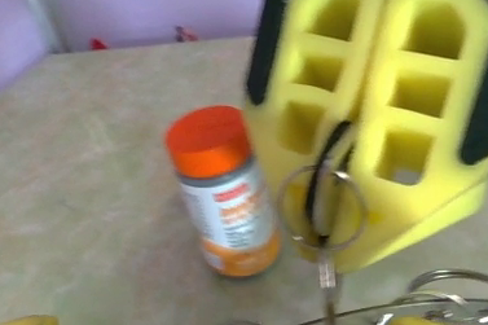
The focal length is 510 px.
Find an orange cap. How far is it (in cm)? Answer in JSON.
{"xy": [207, 141], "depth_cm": 29.4}
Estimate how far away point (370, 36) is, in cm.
9.8
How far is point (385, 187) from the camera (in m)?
0.098
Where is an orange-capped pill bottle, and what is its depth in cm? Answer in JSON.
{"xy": [228, 197], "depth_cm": 30.2}
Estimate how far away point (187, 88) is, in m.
0.617
